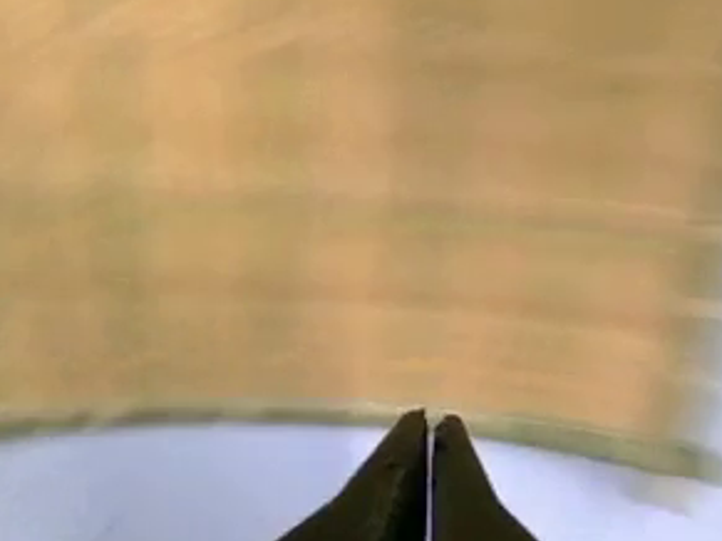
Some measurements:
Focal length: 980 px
Query: Estimate the distance from the camera to point (455, 125).
(A) 26 centimetres (B) 14 centimetres
Result: (A) 26 centimetres
Query: If you measured straight from point (594, 140) to point (306, 68) with a ruler, what would you get?
(A) 8 centimetres (B) 14 centimetres
Result: (A) 8 centimetres
Query: i need the depth for point (651, 122)
(A) 26 centimetres (B) 40 centimetres
Result: (A) 26 centimetres
Query: 60 centimetres: is point (594, 140) farther than that from the camera?
(A) Yes (B) No
Result: (B) No
Query: What distance separates point (63, 80) from the camera?
(A) 25 centimetres (B) 17 centimetres
Result: (A) 25 centimetres
Query: Depth to point (306, 68), please.
(A) 48 centimetres (B) 90 centimetres (C) 25 centimetres (D) 169 centimetres
Result: (C) 25 centimetres
Query: Is distance camera to point (427, 199) smaller than 48 centimetres?
(A) Yes (B) No
Result: (A) Yes
